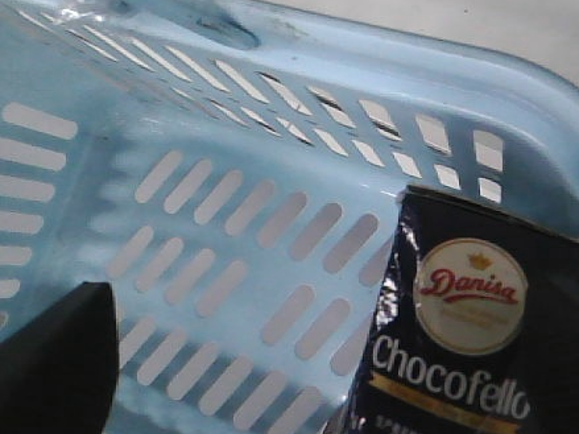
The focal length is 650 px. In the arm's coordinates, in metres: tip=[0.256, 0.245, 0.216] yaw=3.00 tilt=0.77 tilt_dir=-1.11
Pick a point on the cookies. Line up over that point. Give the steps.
Cookies: at (463, 381)
Where the gripper would land: (404, 327)
Gap right in the picture ~ 0.013 m
Gap up in the picture ~ -0.013 m
Picture right, in the arm's axes = (cos(yaw), sin(yaw)) = (cos(3.00), sin(3.00)) = (-0.990, 0.141)
Picture up, in the arm's axes = (-sin(yaw), cos(yaw)) = (-0.141, -0.990)
Move = gap right * picture right + gap up * picture up = 0.013 * (-0.990, 0.141) + (-0.013) * (-0.141, -0.990) = (-0.011, 0.015) m
Goal = tip + move = (0.256, 0.245) + (-0.011, 0.015) = (0.245, 0.260) m
Distance to move = sqrt((-0.011)**2 + 0.015**2) = 0.019 m
Lined up to begin with (within 0.02 m)? 0.019 < 0.02, so yes
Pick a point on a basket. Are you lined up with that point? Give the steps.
Basket: at (224, 236)
Where the gripper would land: (404, 327)
Gap right in the picture ~ -0.149 m
Gap up in the picture ~ 0.045 m
Picture right, in the arm's axes = (cos(yaw), sin(yaw)) = (cos(3.00), sin(3.00)) = (-0.990, 0.141)
Picture up, in the arm's axes = (-sin(yaw), cos(yaw)) = (-0.141, -0.990)
Move = gap right * picture right + gap up * picture up = -0.149 * (-0.990, 0.141) + 0.045 * (-0.141, -0.990) = (0.141, -0.066) m
Goal = tip + move = (0.256, 0.245) + (0.141, -0.066) = (0.397, 0.179) m
Distance to move = sqrt(0.141**2 + (-0.066)**2) = 0.156 m
Lined up (within 0.02 m)? 0.156 >= 0.02, so no
